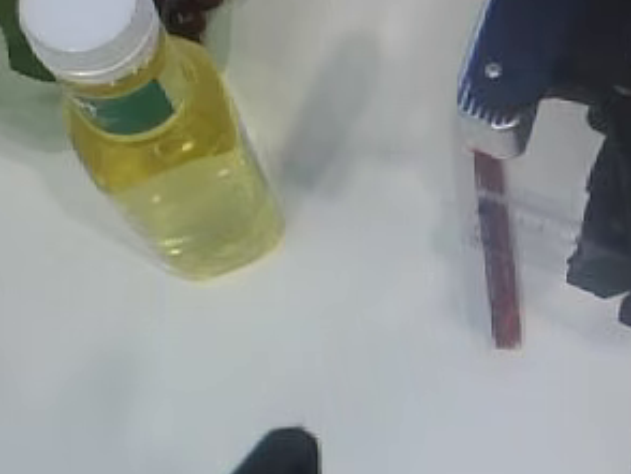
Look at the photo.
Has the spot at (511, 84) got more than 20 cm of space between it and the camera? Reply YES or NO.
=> YES
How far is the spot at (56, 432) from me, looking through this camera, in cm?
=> 51.6
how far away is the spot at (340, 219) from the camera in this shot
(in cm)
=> 53.3
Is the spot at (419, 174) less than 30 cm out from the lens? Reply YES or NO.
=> NO
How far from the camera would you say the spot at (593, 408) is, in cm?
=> 48.5
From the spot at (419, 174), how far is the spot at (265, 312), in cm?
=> 10.4
